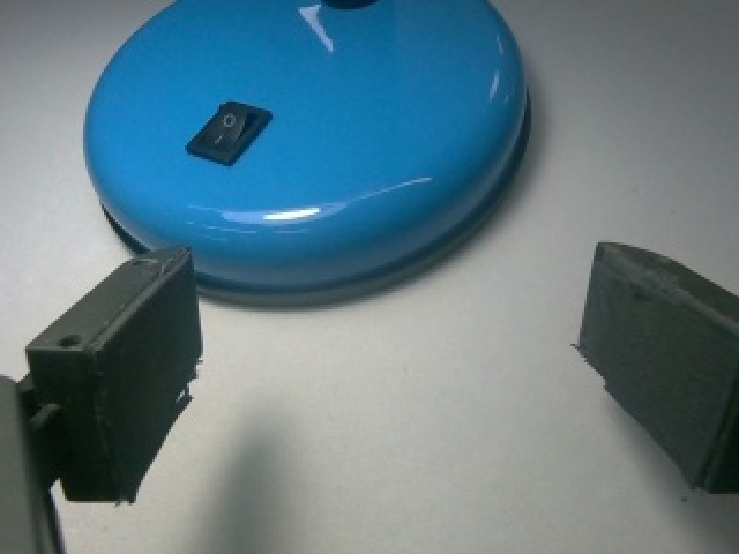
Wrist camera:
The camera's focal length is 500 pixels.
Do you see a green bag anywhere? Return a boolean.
false
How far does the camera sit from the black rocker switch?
around 0.135 m
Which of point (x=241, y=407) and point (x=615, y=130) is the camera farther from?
point (x=615, y=130)
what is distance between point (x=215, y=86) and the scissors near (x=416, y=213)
can't see any scissors
